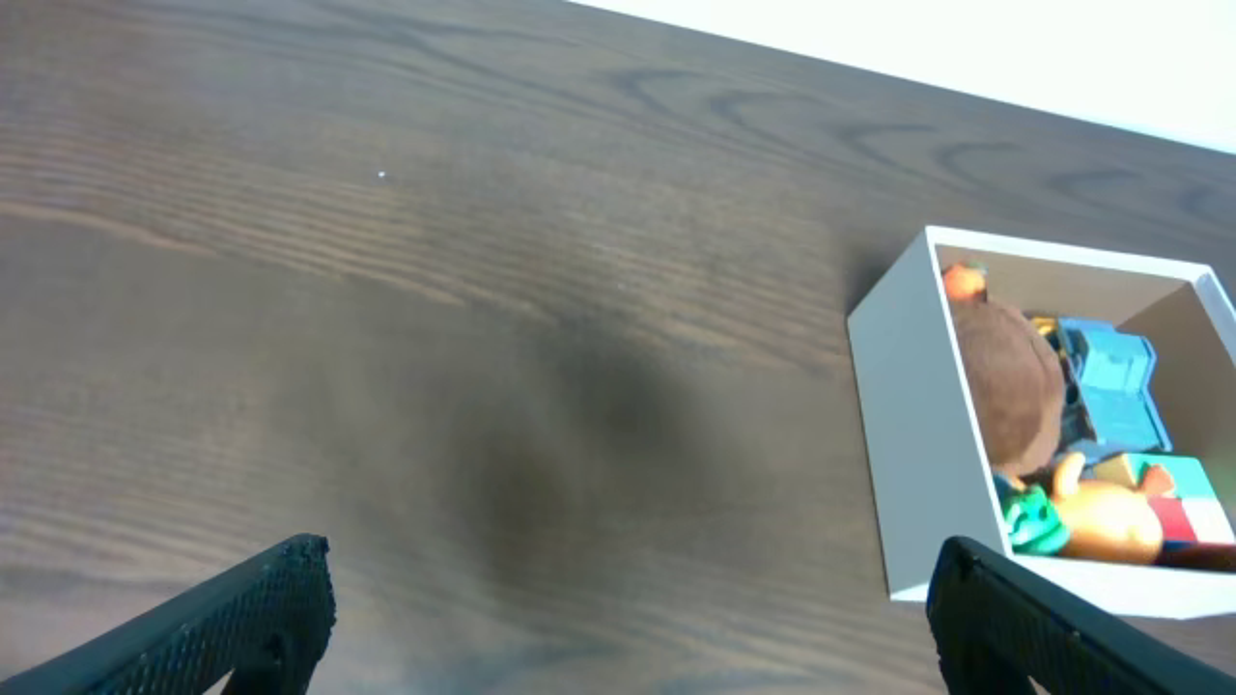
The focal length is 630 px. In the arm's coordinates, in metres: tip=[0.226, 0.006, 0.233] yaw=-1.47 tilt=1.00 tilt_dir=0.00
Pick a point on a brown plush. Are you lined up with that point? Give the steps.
Brown plush: at (1014, 375)
Where the gripper would land if it went straight down: (537, 671)
Error right in the picture ≈ 0.229 m
Error up in the picture ≈ 0.133 m
Picture right, in the arm's axes = (cos(yaw), sin(yaw)) = (cos(-1.47), sin(-1.47)) = (0.101, -0.995)
Picture up, in the arm's axes = (-sin(yaw), cos(yaw)) = (0.995, 0.101)
Move = error right · picture right + error up · picture up = 0.229 · (0.101, -0.995) + 0.133 · (0.995, 0.101) = (0.155, -0.214) m
Target = tip + move = (0.226, 0.006) + (0.155, -0.214) = (0.381, -0.208) m
Length of the move = √(0.155² + (-0.214)²) = 0.264 m
Lined up (within 0.02 m)? 0.264 ≥ 0.02, so no
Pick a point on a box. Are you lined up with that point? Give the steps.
Box: at (1155, 296)
Where the gripper would land if it went straight down: (537, 671)
Error right in the picture ≈ 0.363 m
Error up in the picture ≈ 0.208 m
Picture right, in the arm's axes = (cos(yaw), sin(yaw)) = (cos(-1.47), sin(-1.47)) = (0.101, -0.995)
Picture up, in the arm's axes = (-sin(yaw), cos(yaw)) = (0.995, 0.101)
Move = error right · picture right + error up · picture up = 0.363 · (0.101, -0.995) + 0.208 · (0.995, 0.101) = (0.244, -0.340) m
Target = tip + move = (0.226, 0.006) + (0.244, -0.340) = (0.470, -0.334) m
Length of the move = √(0.244² + (-0.340)²) = 0.418 m
Lined up (within 0.02 m)? 0.418 ≥ 0.02, so no
